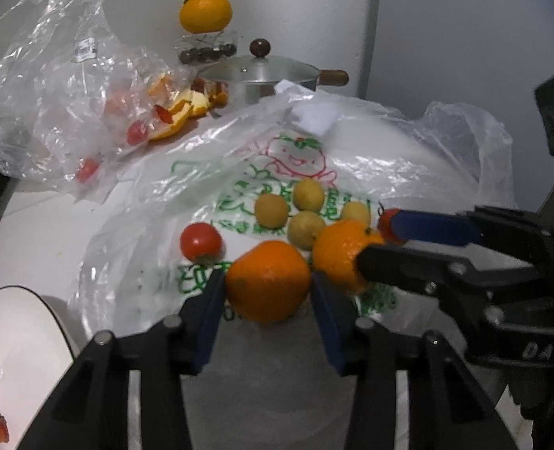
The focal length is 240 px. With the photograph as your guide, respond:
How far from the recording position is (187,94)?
320mm

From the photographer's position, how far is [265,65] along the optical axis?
0.876 feet

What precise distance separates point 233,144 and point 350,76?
72.8cm

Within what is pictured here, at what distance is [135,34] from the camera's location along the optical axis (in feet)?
1.023

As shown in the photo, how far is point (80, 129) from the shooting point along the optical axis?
0.169m

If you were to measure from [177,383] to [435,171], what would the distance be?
0.716ft

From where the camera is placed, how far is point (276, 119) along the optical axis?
6.44 inches

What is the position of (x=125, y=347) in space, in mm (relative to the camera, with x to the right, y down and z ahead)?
(-53, 44, 64)

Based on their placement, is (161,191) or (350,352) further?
(161,191)

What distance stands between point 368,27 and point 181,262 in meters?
0.870

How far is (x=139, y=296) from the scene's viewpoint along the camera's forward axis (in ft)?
0.415

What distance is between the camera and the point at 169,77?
294 mm

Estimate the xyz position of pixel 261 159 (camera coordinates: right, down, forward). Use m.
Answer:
(-0.012, -0.052, 0.184)

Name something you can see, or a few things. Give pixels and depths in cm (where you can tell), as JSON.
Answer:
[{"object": "printed clear plastic bag", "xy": [288, 168]}, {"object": "round orange mandarin", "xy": [268, 280], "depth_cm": 10.6}]

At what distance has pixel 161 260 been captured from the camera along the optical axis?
0.480 ft

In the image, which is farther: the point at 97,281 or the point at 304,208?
the point at 304,208

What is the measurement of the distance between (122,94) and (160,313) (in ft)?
0.767

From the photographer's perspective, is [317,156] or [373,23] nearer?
[317,156]
